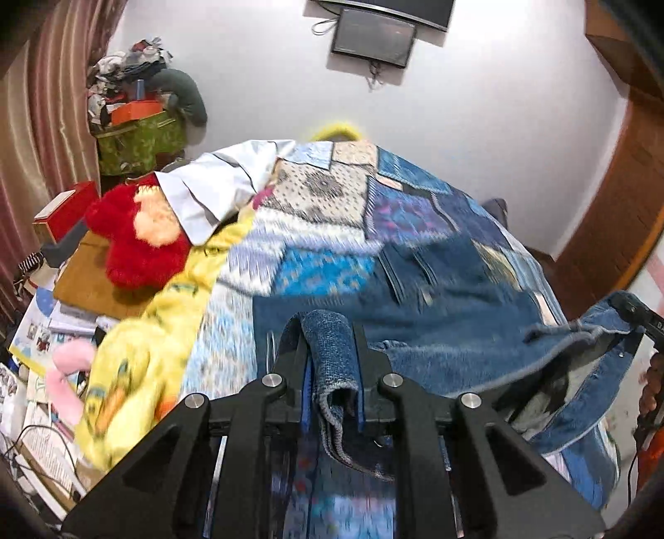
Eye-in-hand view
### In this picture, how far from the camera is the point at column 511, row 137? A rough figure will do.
Roughly 121 cm.

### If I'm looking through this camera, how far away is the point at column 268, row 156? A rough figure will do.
The point at column 268, row 156 sits about 67 cm away.

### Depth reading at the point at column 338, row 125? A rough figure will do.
132 cm.

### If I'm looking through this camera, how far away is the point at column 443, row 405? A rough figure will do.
It's roughly 7 cm from the lens.

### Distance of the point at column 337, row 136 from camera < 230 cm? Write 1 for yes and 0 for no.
1

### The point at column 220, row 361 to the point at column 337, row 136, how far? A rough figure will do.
Approximately 141 cm.

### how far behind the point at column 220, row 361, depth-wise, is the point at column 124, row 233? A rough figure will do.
That's about 9 cm.

